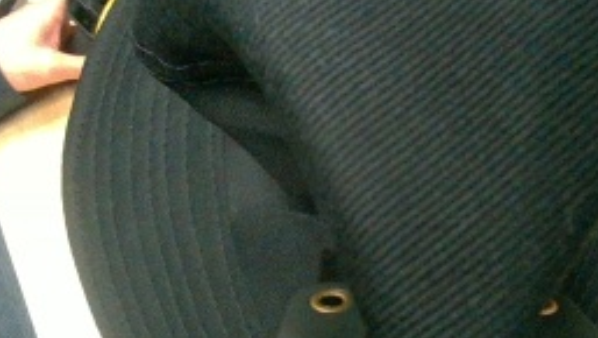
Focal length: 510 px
Tell me if the spot at pixel (478, 213) is farther away than the spot at pixel (43, 117). Return a boolean.
Answer: false
Which is at less depth: the spot at pixel (36, 236) or the spot at pixel (317, 332)?
Answer: Looks like the spot at pixel (317, 332).
distance camera the spot at pixel (26, 145)
Roughly is fine.
Answer: It's about 50 cm away.
Is the spot at pixel (80, 329) farther from the camera than the spot at pixel (47, 152), or is it the other way around?
Answer: Looks like the spot at pixel (47, 152).
What's the distance between the spot at pixel (47, 152) and the spot at pixel (26, 145)? Roughly is fine.
Answer: Approximately 2 cm.
